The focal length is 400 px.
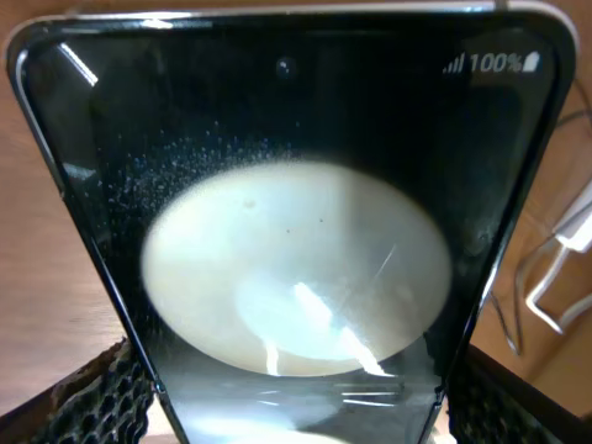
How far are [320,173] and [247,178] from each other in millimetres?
11

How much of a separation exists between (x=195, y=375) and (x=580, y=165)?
48.9cm

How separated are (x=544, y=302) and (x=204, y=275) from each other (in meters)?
0.661

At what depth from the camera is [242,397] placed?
95 millimetres

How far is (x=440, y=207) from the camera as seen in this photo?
0.206 ft

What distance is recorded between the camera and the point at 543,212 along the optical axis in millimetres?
443

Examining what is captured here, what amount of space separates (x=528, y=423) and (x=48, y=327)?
0.237 m

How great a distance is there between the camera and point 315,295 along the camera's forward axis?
7.4 centimetres

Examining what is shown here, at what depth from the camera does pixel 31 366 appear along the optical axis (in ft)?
0.754

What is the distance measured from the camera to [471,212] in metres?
0.062

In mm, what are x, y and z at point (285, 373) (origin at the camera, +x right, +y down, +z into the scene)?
(-2, 33, 89)

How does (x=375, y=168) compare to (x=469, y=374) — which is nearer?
(x=375, y=168)

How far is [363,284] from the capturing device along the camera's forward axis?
0.072 meters

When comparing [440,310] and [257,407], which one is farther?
[257,407]

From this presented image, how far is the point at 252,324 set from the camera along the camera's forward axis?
0.080m

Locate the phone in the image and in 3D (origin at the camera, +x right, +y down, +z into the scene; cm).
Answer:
(295, 247), at (0.0, 0.4, 6.9)

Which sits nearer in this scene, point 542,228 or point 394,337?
point 394,337

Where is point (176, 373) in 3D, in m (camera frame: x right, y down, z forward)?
(-0.027, 0.034, 0.091)
